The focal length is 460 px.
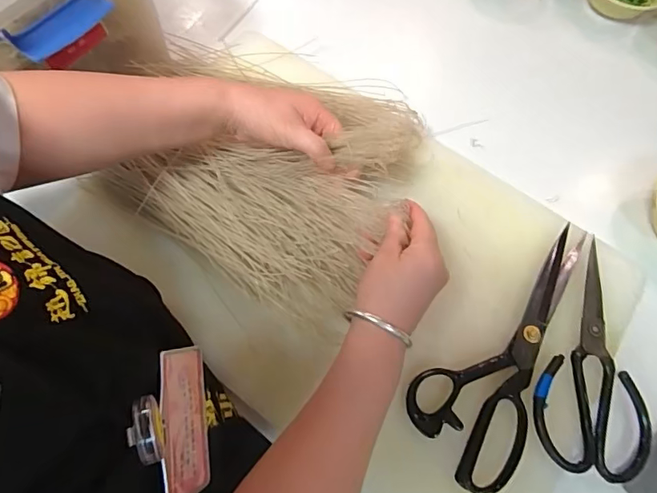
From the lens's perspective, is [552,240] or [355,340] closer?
[355,340]

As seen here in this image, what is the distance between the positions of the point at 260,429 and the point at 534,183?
0.402 m

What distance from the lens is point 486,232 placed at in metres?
0.500

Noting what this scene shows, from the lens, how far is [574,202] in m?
0.537

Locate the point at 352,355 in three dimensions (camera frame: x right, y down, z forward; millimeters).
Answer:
(18, 81, 362)

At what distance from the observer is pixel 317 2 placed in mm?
616

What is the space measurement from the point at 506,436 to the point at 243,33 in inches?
21.41

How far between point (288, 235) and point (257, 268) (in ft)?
0.147

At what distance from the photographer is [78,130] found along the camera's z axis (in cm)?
36.2

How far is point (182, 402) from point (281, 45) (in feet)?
1.453

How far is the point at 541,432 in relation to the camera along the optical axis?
0.437 meters

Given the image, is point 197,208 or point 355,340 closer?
point 355,340

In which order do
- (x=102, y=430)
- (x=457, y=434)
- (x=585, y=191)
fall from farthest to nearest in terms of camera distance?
(x=585, y=191), (x=457, y=434), (x=102, y=430)

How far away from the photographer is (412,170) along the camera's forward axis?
1.671ft

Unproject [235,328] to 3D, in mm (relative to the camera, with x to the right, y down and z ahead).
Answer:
(-92, 79, 465)

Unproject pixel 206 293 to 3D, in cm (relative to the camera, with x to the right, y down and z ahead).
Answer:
(-12.4, 4.6, 47.3)

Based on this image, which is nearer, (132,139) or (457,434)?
(132,139)

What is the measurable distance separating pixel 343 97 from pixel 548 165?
0.261 m

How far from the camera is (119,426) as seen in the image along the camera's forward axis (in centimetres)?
23.0

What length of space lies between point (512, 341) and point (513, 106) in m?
0.295

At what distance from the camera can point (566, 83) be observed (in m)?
0.587

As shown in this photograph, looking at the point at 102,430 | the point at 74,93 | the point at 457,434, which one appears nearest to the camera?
the point at 102,430

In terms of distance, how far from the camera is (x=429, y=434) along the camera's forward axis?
0.437 metres
